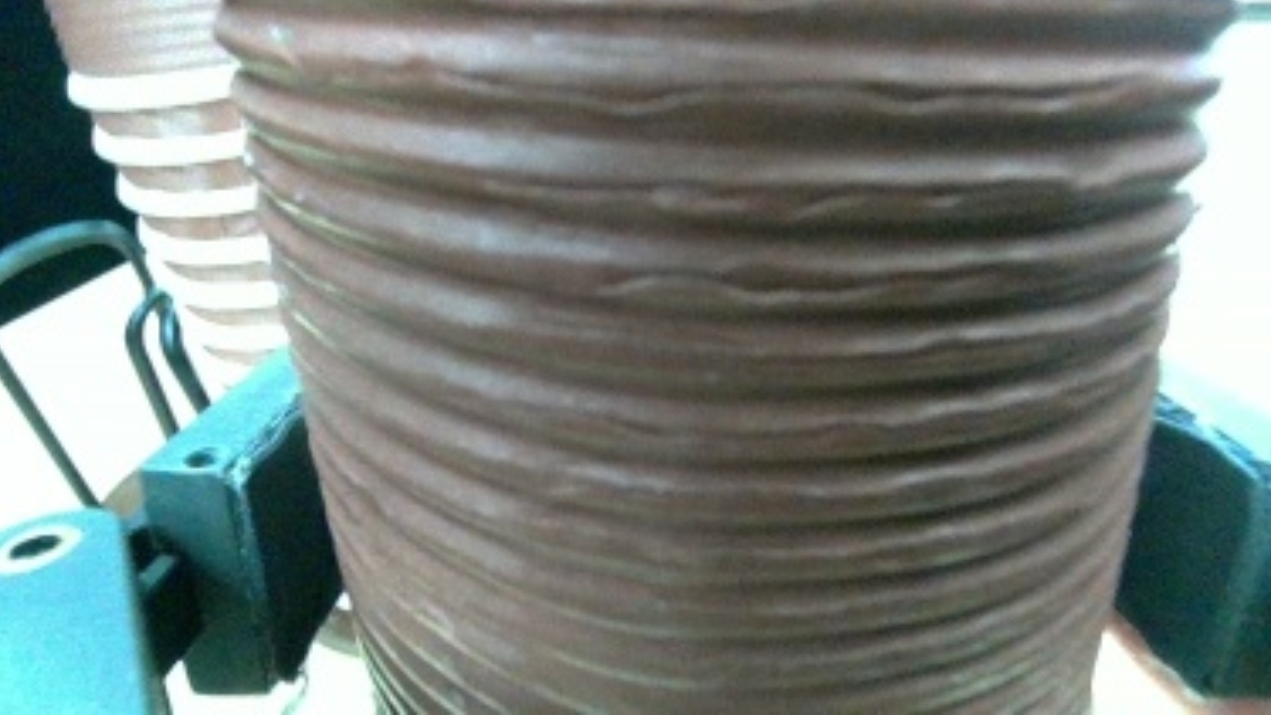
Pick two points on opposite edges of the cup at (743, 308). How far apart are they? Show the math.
True span: about 6.3 cm
Endpoints: (286, 308), (1167, 308)
Span in pixels = 1167 - 286 = 881 px
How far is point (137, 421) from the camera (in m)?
0.394
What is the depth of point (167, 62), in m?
0.163
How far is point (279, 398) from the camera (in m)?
0.074
